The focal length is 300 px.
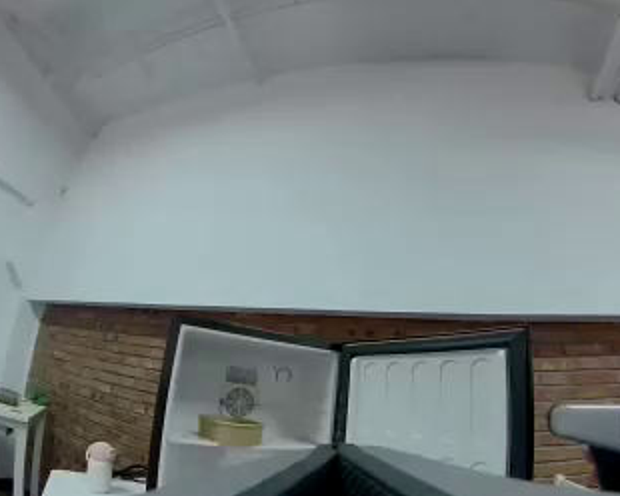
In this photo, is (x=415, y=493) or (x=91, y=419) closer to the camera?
(x=415, y=493)

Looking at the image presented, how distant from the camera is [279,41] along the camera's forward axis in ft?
5.816

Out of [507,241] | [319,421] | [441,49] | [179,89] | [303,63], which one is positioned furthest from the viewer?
[179,89]

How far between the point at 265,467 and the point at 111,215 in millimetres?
2220

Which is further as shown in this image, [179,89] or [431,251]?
[179,89]

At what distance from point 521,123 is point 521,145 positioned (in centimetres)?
16.4

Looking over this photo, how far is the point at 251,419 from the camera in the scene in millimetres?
744

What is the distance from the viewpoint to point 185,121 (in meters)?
2.058

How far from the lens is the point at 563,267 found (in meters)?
0.949

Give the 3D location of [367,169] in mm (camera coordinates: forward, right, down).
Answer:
(1393, 263, -374)

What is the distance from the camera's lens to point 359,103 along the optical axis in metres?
1.626

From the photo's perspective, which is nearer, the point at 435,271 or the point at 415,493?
the point at 415,493

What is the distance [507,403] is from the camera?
392mm

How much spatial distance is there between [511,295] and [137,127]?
2.780 meters

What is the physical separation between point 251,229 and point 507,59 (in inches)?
73.38

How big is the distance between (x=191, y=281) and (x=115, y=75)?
1.965 metres

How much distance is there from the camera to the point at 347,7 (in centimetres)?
154.0

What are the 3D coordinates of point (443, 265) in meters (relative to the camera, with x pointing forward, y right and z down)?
(1.091, 0.509, 0.058)

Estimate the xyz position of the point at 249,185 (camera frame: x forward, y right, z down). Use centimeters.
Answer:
(156.1, -31.6, -33.0)

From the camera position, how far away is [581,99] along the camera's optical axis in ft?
4.170

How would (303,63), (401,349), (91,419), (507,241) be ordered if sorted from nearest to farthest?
(401,349) → (507,241) → (91,419) → (303,63)

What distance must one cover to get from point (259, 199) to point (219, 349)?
34.46 inches

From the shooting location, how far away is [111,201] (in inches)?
75.52
